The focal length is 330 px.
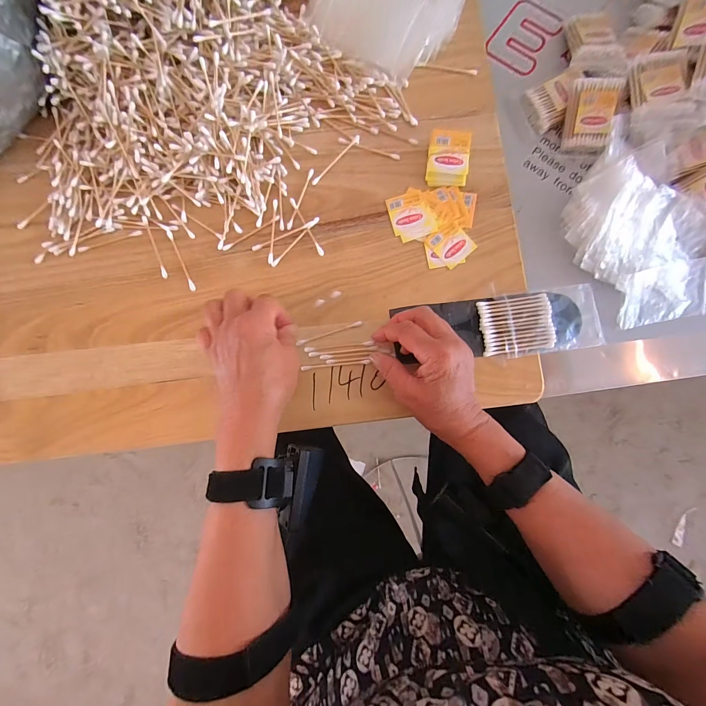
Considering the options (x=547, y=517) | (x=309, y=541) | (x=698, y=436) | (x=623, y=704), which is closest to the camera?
(x=623, y=704)

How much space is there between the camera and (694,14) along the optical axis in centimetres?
37.2

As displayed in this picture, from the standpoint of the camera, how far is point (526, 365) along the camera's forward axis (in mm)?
340

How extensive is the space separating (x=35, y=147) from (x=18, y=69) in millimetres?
80

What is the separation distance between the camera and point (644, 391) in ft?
2.75

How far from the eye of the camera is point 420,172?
0.36 meters

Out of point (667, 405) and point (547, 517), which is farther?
point (667, 405)

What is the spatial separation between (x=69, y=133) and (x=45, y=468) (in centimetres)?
82.6

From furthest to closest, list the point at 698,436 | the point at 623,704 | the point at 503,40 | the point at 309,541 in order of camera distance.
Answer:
the point at 698,436 > the point at 503,40 > the point at 309,541 > the point at 623,704

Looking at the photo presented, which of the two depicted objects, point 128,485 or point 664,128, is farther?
point 128,485

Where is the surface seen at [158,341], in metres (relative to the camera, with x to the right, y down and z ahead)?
(-0.206, -0.013, 0.353)

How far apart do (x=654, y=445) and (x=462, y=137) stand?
939 millimetres

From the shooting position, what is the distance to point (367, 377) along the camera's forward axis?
344 millimetres

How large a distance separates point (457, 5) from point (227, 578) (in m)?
0.57

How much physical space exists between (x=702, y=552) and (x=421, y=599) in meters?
0.95

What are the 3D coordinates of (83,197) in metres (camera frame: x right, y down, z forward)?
(-0.292, -0.168, 0.360)

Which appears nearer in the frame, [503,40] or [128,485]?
[503,40]

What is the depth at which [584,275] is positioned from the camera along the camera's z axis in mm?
381

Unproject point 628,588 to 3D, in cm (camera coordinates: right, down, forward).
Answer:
(18.2, 15.6, 22.0)

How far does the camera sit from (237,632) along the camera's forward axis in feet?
0.70

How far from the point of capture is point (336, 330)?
0.35 metres

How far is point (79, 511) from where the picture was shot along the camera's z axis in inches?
33.18

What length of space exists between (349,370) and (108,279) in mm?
278
